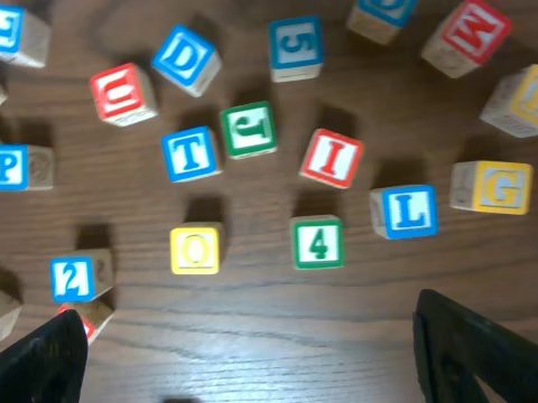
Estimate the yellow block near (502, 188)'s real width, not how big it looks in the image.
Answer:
Approx. 32 mm.
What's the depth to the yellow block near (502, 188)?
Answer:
Approx. 213 mm.
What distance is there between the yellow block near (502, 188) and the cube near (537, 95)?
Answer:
Approx. 57 mm.
